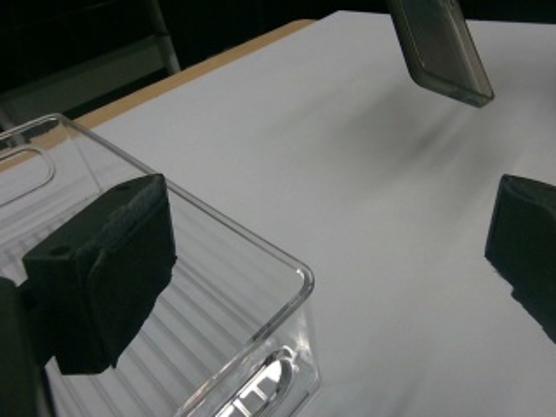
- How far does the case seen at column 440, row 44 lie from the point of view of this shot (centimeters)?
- approx. 24.8cm
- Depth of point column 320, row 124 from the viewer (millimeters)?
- approx. 372mm
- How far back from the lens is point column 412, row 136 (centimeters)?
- approx. 33.2cm
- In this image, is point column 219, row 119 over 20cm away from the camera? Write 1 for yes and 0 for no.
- 1
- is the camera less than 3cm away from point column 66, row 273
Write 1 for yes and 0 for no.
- 0
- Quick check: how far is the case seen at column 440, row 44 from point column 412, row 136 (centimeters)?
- approx. 9.7cm
